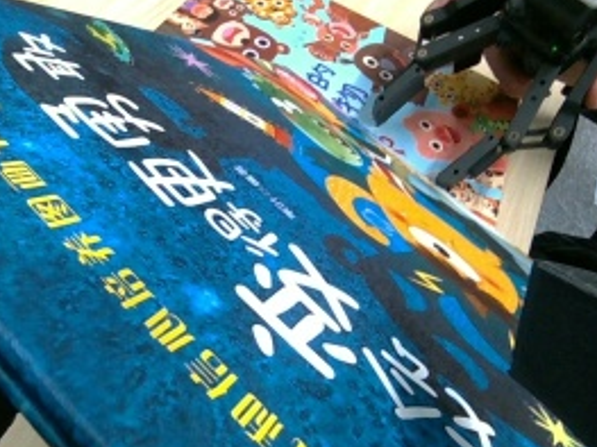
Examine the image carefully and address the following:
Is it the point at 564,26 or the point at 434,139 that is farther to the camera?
the point at 434,139

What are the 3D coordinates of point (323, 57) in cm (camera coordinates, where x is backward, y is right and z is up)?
(-36.6, 1.7, 11.9)

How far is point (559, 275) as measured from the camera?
0.281 feet

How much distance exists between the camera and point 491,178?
1.140ft

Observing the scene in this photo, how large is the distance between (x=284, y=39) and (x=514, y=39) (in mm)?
149

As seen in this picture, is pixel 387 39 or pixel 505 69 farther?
pixel 387 39

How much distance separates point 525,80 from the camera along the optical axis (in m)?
0.346

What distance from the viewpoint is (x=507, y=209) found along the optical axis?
1.283ft

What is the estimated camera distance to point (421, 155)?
338mm

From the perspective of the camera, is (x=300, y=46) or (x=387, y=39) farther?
(x=387, y=39)

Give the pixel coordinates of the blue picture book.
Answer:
(207, 255)

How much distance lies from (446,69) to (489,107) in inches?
1.76

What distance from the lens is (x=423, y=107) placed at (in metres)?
0.366

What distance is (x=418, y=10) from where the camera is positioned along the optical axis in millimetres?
503

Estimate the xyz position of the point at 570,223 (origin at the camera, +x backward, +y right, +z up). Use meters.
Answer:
(-1.421, 0.721, -0.002)

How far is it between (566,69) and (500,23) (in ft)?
0.163

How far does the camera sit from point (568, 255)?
525 millimetres

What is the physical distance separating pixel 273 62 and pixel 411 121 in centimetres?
10.4
